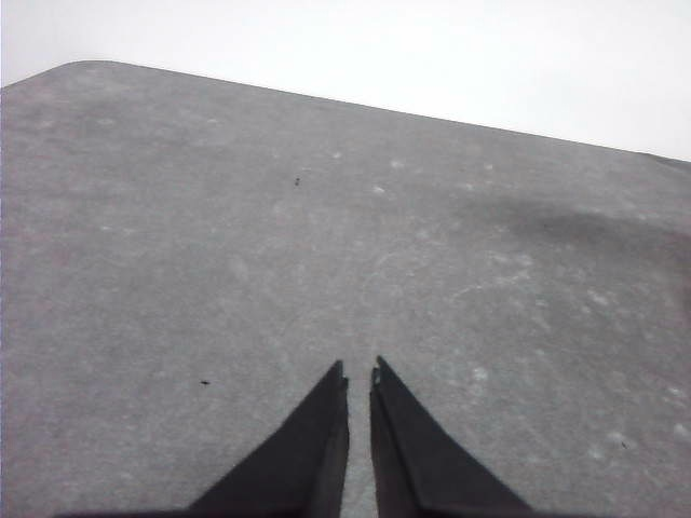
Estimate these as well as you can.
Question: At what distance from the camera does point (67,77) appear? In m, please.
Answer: around 0.607 meters

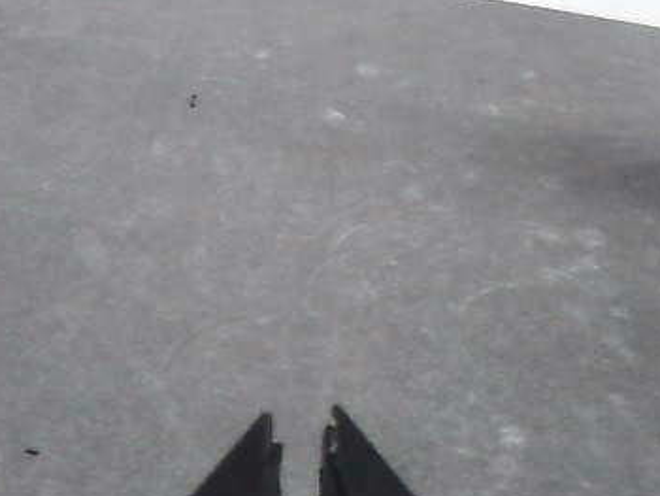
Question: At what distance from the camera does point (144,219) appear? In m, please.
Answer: around 0.359 meters

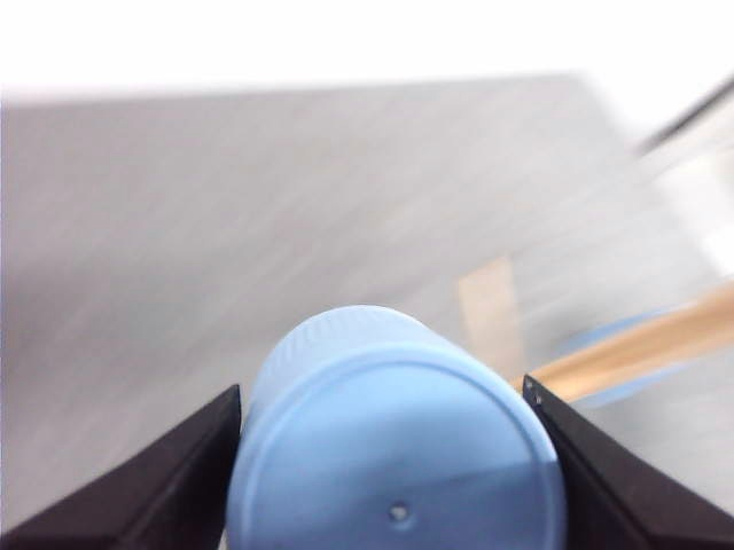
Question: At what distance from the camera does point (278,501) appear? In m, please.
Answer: around 0.082 meters

